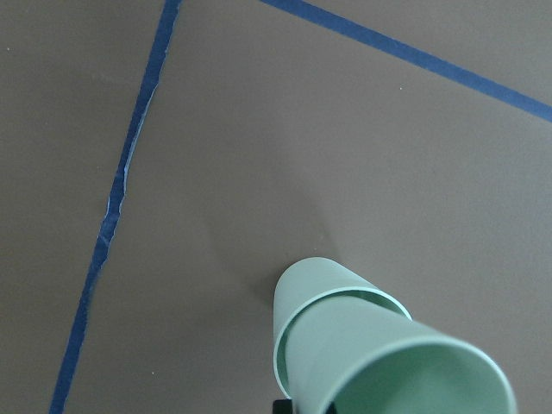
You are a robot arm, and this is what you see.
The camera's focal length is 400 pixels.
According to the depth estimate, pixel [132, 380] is 277 mm from the camera.
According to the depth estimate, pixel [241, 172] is 263 mm from the camera.
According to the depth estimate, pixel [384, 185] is 277 mm from the camera.
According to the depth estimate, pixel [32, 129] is 244 mm from the camera.
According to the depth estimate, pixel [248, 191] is 266 mm from the camera.
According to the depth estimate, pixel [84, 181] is 252 mm from the camera.
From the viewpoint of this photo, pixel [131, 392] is 279 mm away.
